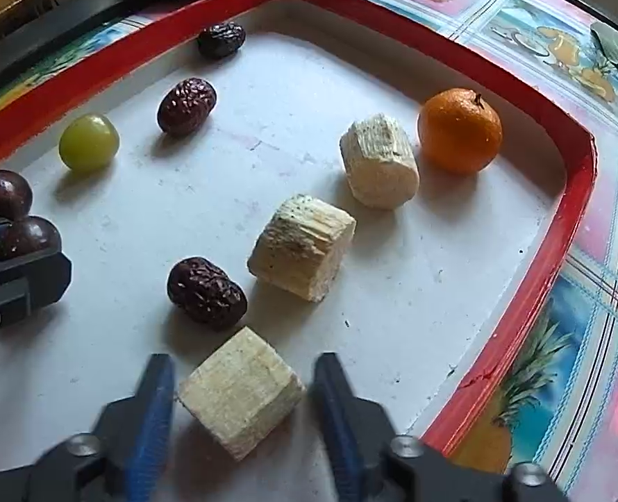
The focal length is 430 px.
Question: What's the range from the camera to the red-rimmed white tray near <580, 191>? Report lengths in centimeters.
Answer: 15.4 cm.

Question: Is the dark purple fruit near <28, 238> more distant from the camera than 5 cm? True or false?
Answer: True.

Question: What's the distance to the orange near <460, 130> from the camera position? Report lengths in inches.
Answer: 6.2 in.

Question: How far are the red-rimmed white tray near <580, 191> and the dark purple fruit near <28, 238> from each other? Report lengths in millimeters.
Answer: 211 mm.

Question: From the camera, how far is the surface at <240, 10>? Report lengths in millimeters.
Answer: 218 mm.

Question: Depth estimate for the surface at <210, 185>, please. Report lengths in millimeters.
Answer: 164 mm.

